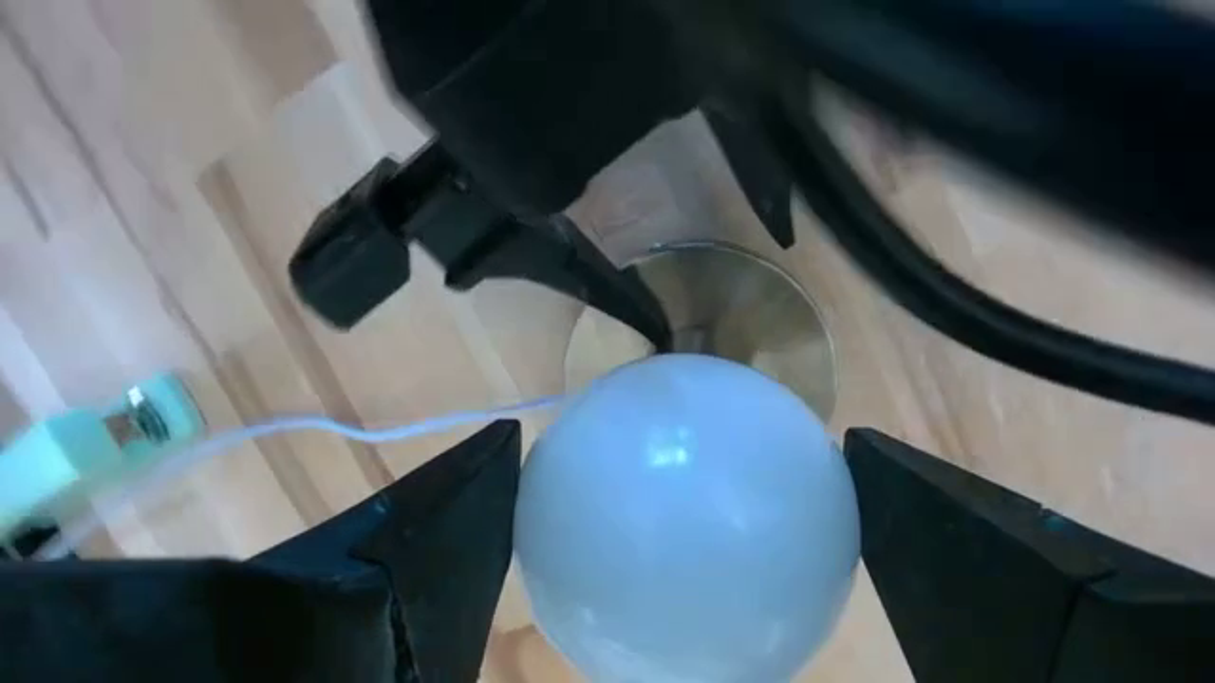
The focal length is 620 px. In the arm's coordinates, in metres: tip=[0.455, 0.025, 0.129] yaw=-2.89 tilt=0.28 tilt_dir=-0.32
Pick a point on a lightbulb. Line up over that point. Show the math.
Lightbulb: at (678, 503)
Spot straight below the gripper: (669, 454)
Offset right in the picture ≈ 0.005 m
Offset up in the picture ≈ 0.002 m
Picture right, in the arm's axes = (cos(yaw), sin(yaw)) = (cos(-2.89), sin(-2.89)) = (-0.969, -0.249)
Picture up, in the arm's axes = (-sin(yaw), cos(yaw)) = (0.249, -0.969)
Move = offset right · picture right + offset up · picture up = 0.005 · (-0.969, -0.249) + 0.002 · (0.249, -0.969) = (-0.004, -0.003) m
New position = tip + move = (0.455, 0.025) + (-0.004, -0.003) = (0.451, 0.022) m
Length of the move = √((-0.004)² + (-0.003)²) = 0.005 m
Lined up to begin with (within 0.02 m)? 0.005 < 0.02, so yes
